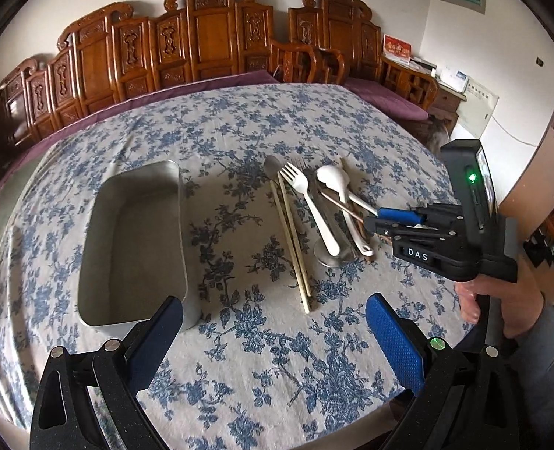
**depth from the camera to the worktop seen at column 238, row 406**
15.1 cm.

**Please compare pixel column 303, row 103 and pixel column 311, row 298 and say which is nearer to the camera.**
Pixel column 311, row 298.

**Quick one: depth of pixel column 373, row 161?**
39.2 cm.

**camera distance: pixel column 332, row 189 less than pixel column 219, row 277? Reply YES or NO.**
NO.

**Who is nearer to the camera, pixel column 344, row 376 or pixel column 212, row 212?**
Pixel column 344, row 376.

